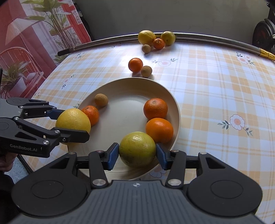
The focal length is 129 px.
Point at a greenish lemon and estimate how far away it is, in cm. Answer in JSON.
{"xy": [137, 149], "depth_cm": 12.6}
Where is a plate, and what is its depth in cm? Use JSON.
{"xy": [173, 101], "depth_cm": 19.4}
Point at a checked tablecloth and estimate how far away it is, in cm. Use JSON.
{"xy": [214, 89], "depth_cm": 21.7}
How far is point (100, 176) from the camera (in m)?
0.061
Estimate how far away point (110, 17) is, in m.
1.199
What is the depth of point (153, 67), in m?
0.301
